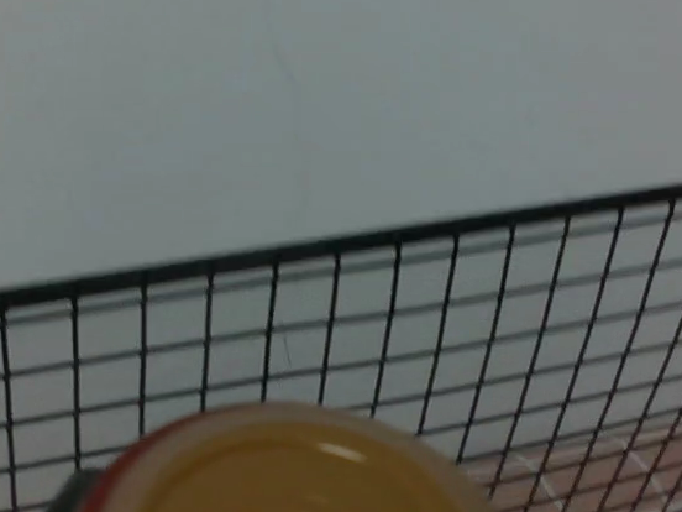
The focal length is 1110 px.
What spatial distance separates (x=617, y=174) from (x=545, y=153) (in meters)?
0.037

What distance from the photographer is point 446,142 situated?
37.2cm

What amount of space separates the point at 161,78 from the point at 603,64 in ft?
0.492

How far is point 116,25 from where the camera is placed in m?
0.300

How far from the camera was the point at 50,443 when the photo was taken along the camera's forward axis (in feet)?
1.279

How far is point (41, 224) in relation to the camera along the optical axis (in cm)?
33.3

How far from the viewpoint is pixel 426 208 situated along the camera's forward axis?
38.8 cm

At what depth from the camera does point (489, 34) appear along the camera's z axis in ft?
1.148

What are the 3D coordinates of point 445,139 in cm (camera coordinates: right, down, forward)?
(3.4, -3.8, 37.2)

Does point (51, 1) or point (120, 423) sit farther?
point (120, 423)

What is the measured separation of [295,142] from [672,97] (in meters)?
0.139

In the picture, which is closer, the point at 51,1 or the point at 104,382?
the point at 51,1

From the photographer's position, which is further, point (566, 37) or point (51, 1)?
point (566, 37)

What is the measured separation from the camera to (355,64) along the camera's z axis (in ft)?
1.111

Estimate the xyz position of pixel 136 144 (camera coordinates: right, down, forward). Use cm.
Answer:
(-6.1, -3.3, 32.7)

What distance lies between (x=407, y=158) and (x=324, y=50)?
0.183 feet

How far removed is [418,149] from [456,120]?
0.015 metres

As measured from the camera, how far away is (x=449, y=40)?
0.346m

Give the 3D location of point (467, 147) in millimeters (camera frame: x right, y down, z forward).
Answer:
(42, -36, 377)

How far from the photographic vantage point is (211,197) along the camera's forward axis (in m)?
0.350
